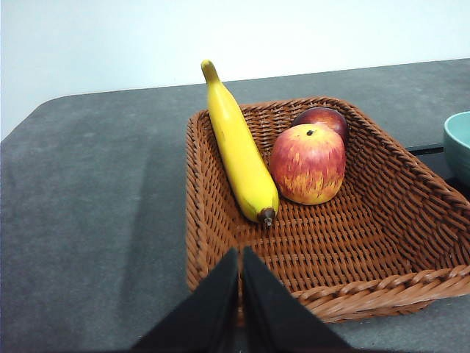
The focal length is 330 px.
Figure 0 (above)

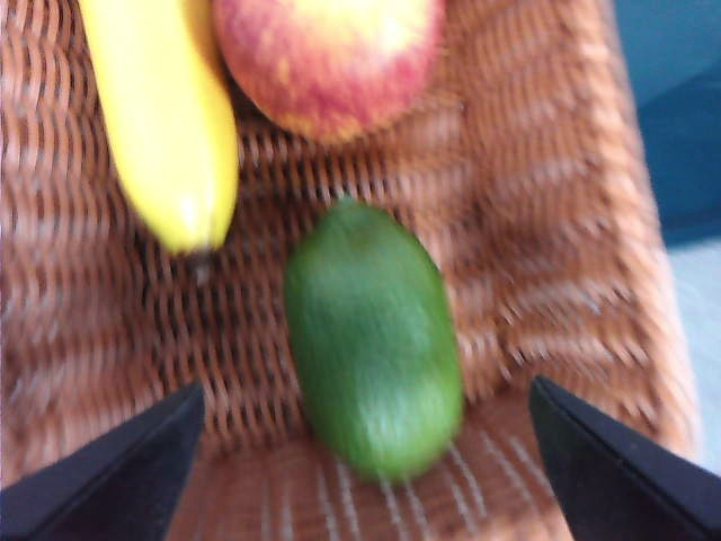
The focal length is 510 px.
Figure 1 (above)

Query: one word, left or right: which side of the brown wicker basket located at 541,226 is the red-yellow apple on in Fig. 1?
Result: left
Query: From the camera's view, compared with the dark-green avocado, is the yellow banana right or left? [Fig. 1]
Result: left
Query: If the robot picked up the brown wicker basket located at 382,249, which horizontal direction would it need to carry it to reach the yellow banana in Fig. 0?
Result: left
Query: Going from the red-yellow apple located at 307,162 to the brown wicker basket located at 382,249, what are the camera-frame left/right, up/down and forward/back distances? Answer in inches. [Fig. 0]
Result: right: 2.3, then down: 2.8, then back: 0.6
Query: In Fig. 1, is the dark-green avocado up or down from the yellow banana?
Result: down
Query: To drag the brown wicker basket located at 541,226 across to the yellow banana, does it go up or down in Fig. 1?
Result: up
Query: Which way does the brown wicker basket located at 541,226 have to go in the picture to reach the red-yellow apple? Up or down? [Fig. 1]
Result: up
